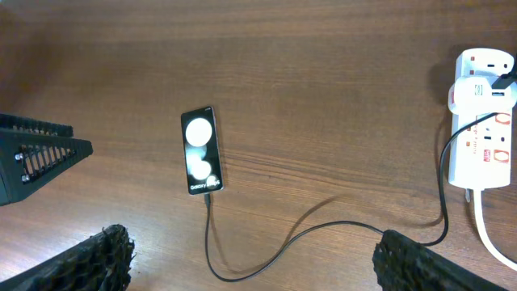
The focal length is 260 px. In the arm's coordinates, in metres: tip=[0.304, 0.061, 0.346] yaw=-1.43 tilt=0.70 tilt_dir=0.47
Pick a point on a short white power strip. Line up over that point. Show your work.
Short white power strip: at (485, 124)
Going straight down, the gripper lands at: (313, 213)
Error right in the picture ≈ 0.244 m
Error up in the picture ≈ 0.126 m
Picture right, in the arm's axes = (cos(yaw), sin(yaw)) = (cos(-1.43), sin(-1.43)) = (0.140, -0.990)
Picture up, in the arm's axes = (-sin(yaw), cos(yaw)) = (0.990, 0.140)
Move = error right × picture right + error up × picture up = 0.244 × (0.140, -0.990) + 0.126 × (0.990, 0.140) = (0.159, -0.224) m
Target = tip + move = (0.304, 0.061) + (0.159, -0.224) = (0.463, -0.163) m
Length of the move = √(0.159² + (-0.224)²) = 0.275 m
Lined up before the move (within 0.02 m)? 0.275 ≥ 0.02, so no
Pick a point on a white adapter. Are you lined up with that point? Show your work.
White adapter: at (477, 91)
Going straight down, the gripper lands at: (313, 213)
Error right in the picture ≈ 0.225 m
Error up in the picture ≈ 0.164 m
Picture right, in the arm's axes = (cos(yaw), sin(yaw)) = (cos(-1.43), sin(-1.43)) = (0.140, -0.990)
Picture up, in the arm's axes = (-sin(yaw), cos(yaw)) = (0.990, 0.140)
Move = error right × picture right + error up × picture up = 0.225 × (0.140, -0.990) + 0.164 × (0.990, 0.140) = (0.194, -0.200) m
Target = tip + move = (0.304, 0.061) + (0.194, -0.200) = (0.498, -0.139) m
Length of the move = √(0.194² + (-0.200)²) = 0.279 m
Lined up (within 0.02 m)? 0.279 ≥ 0.02, so no
